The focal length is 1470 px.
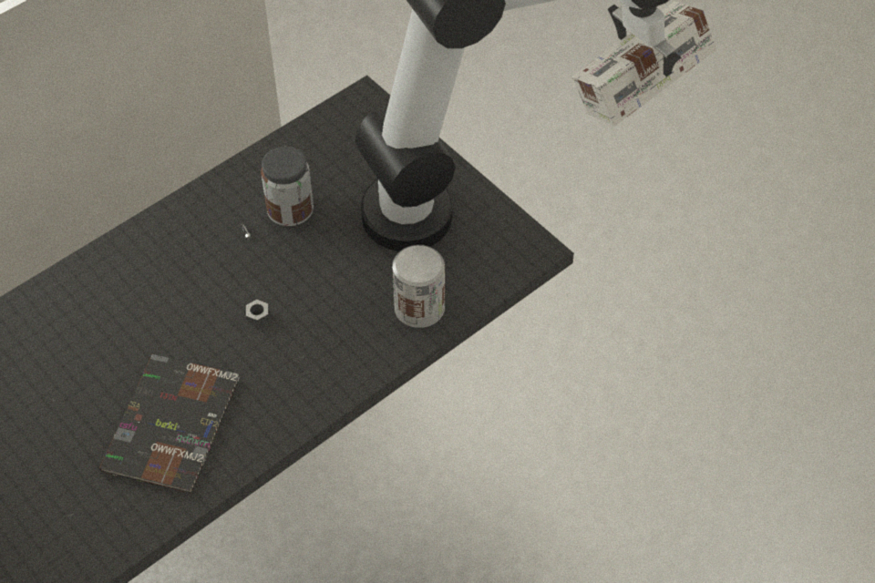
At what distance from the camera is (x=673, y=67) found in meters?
2.269

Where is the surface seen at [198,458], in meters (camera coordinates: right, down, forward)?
(-0.328, 0.229, 2.022)

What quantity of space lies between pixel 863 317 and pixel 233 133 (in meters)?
1.338

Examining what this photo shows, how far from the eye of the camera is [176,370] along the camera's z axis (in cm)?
210.8

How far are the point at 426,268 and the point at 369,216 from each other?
195mm

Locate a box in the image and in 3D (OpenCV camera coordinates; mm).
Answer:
[643, 66], at (312, -342, 2237)

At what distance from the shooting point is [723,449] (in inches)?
112.62

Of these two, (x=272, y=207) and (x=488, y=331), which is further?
(x=488, y=331)

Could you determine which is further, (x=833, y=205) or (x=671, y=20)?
(x=833, y=205)

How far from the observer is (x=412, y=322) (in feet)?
7.049

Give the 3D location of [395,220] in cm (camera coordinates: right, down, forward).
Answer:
(-6.4, -10.7, 223.4)

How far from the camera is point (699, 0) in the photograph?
142.20 inches

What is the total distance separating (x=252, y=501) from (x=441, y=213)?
2.750 feet

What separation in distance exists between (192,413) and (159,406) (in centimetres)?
5.0

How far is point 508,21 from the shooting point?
3571 mm

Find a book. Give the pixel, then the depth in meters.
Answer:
(170, 424), 2.055 meters

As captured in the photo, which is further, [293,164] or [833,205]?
[833,205]

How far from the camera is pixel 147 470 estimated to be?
2.011 metres

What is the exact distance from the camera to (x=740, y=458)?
2.848 m
